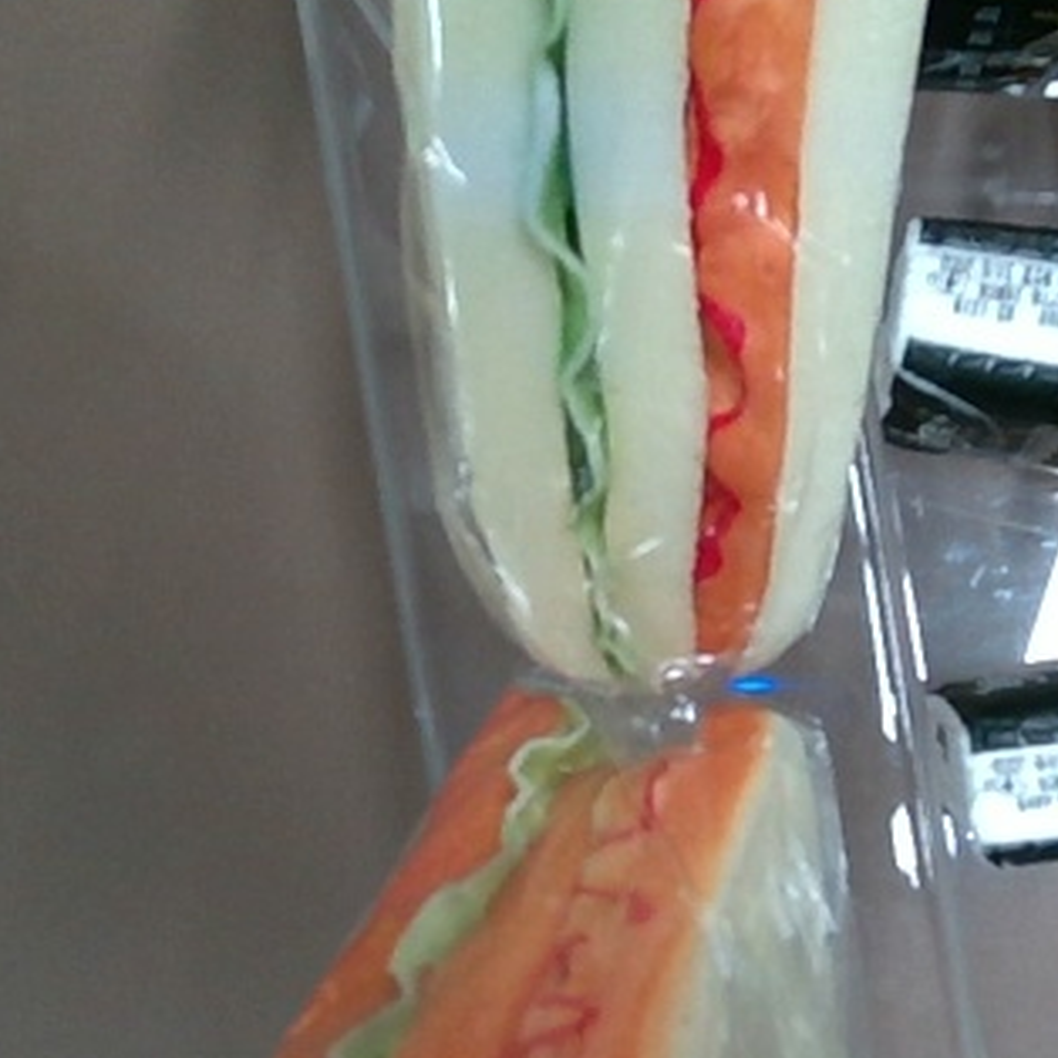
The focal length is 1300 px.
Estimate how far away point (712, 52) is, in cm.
13.1
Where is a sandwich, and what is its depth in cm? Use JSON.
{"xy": [658, 89], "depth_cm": 13.1}
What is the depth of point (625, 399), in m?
0.153
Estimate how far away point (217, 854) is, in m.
0.356
